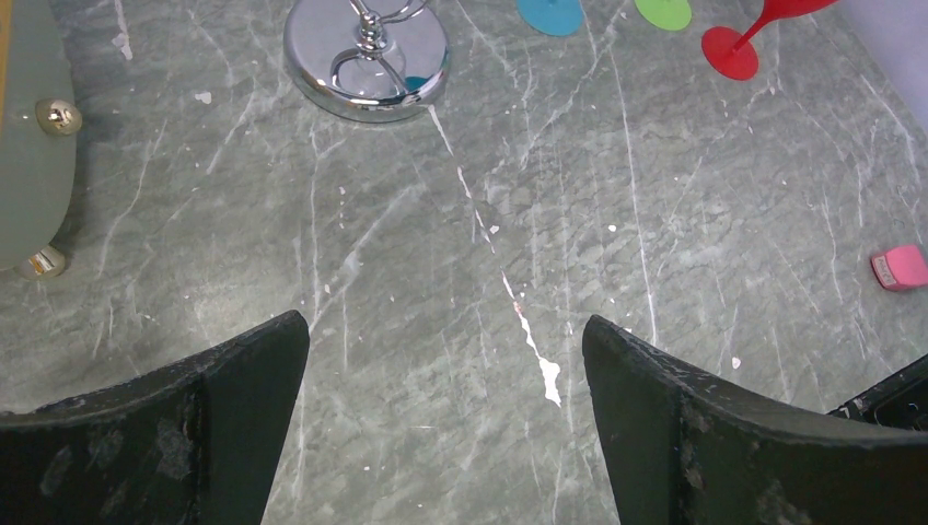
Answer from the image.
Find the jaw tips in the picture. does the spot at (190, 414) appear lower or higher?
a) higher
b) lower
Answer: b
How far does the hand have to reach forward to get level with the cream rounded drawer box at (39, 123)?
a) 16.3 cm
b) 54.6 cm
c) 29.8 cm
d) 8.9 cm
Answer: a
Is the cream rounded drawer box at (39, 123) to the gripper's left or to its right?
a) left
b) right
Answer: a
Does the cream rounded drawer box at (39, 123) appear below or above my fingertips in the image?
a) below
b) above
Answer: b
